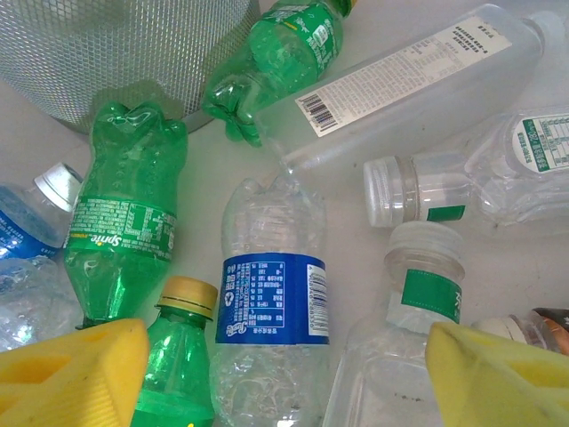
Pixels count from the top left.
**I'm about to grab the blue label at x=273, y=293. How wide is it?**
approximately 5.2 cm

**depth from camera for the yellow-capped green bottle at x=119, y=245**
approximately 19.3 cm

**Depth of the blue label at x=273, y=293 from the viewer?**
approximately 16.0 cm

